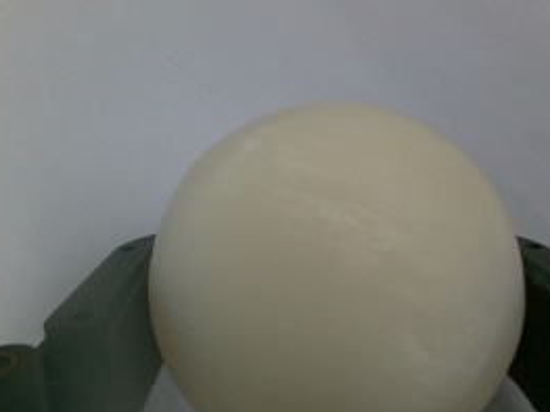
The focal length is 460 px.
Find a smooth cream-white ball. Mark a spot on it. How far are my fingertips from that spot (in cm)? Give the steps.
Where the fingertips would meet: at (321, 260), depth ≈ 11.2 cm
Smooth cream-white ball: at (337, 291), depth ≈ 6.6 cm
Forward = object depth - fingertip depth = 6.6 - 11.2 = -4.6 cm
Right of the fingertips ≈ -0.1 cm
Down from the fingertips ≈ 0.2 cm
Total distance = √(forward² + right² + down²) = √((-4.6)² + (-0.1)² + 0.2²) = 4.6 cm
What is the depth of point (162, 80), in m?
0.13
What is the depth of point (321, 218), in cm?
6.7
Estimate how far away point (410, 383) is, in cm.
6.6
